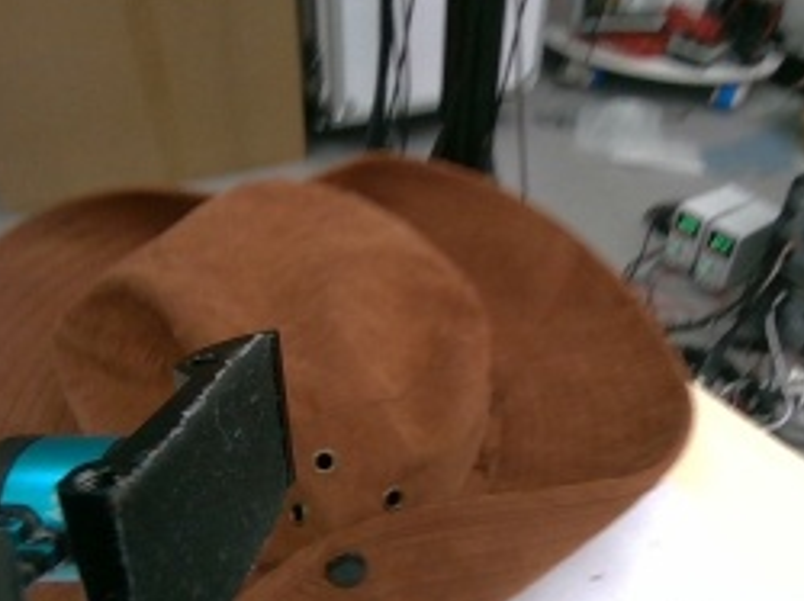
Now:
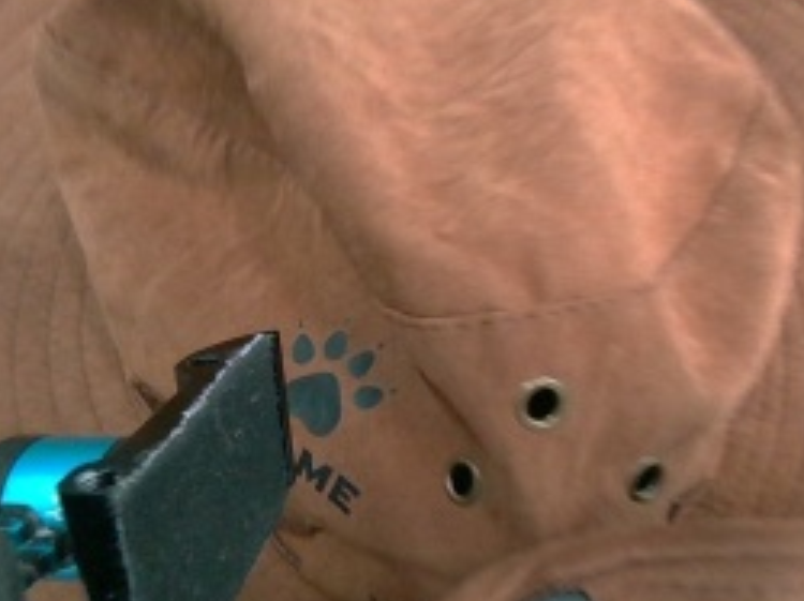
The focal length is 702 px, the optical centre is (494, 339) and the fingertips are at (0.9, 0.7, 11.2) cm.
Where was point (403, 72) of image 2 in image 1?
[253, 315]
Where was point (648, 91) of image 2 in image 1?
[395, 301]
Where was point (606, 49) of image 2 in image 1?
[363, 286]
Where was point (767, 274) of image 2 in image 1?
[460, 389]
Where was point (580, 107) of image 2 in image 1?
[341, 321]
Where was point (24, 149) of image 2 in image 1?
[25, 379]
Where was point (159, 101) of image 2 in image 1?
[125, 344]
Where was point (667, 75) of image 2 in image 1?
[406, 291]
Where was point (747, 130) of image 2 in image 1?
[455, 312]
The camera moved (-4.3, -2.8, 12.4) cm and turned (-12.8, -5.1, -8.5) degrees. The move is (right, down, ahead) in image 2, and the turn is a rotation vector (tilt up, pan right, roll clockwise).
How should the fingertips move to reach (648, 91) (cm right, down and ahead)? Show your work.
Match in image 1: (395, 301)
Lens distortion: small
With the camera's turn undone = (395, 301) rotated by (12.8, 5.1, 8.5) degrees = (474, 130)
Shift in x = 474 - 648 = -174 px
Pixels from centre = 474 - 494 = -20 px
Depth = (focal length * move right - pixels from centre * move ahead) / shift = (702 * (-4.3) - (-20) * 12.4) / (-174) = (-3018.6 - (-248)) / (-174) = -2770.6 / (-174) = 15.9 cm
Right of the camera = (x - centre x) * depth / focal length = (648 - 494) * 15.9 / 702 = 3.5 cm
Down from the camera = (y - centre y) * depth / focal length = (91 - 339) * 15.9 / 702 = -5.6 cm
Offset = (right, down, depth) - fingertips = (3.5, -5.6, 15.9) - (0.9, 0.7, 11.2) = (2.6, -6.3, 4.7) cm
Between the fingers? no
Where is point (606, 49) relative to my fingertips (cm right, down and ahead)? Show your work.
Match in image 1: (363, 286)
Lens distortion: small
With the camera's turn undone = (363, 286) rotated by (12.8, 5.1, 8.5) degrees = (444, 110)
Shift in x = 444 - 606 = -162 px
Pixels from centre = 444 - 494 = -50 px
Depth = (focal length * move right - pixels from centre * move ahead) / shift = (702 * (-4.3) - (-50) * 12.4) / (-162) = (-3018.6 - (-620)) / (-162) = -2398.6 / (-162) = 14.8 cm
Right of the camera = (x - centre x) * depth / focal length = (606 - 494) * 14.8 / 702 = 2.4 cm
Down from the camera = (y - centre y) * depth / focal length = (49 - 339) * 14.8 / 702 = -6.1 cm
Offset = (right, down, depth) - fingertips = (2.4, -6.1, 14.8) - (0.9, 0.7, 11.2) = (1.5, -6.8, 3.6) cm
Between the fingers? no
